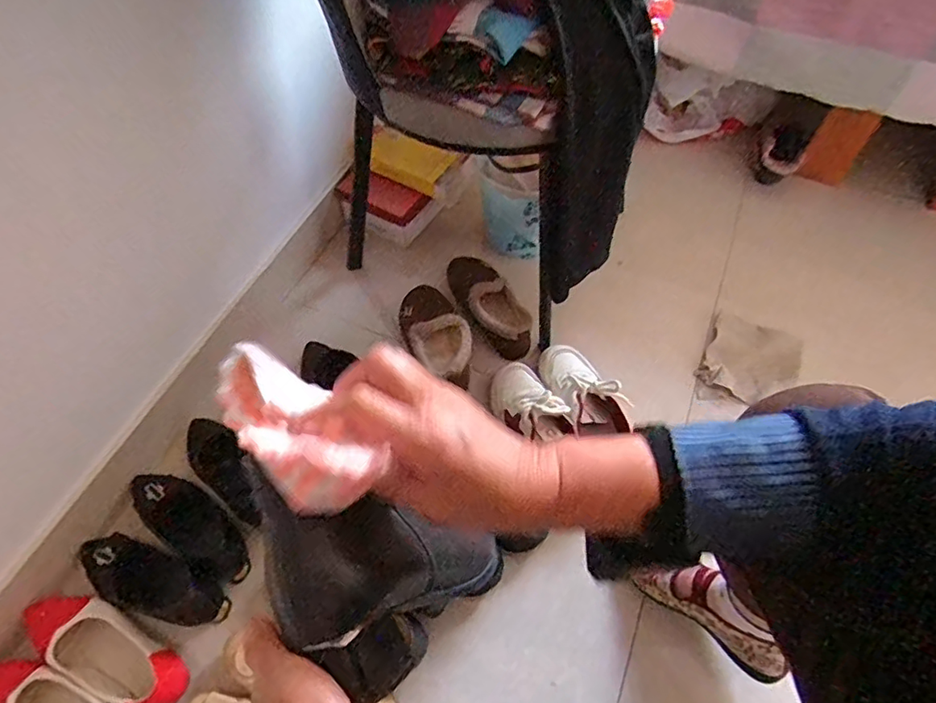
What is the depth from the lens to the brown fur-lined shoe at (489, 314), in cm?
101.9
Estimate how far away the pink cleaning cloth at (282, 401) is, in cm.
30.3
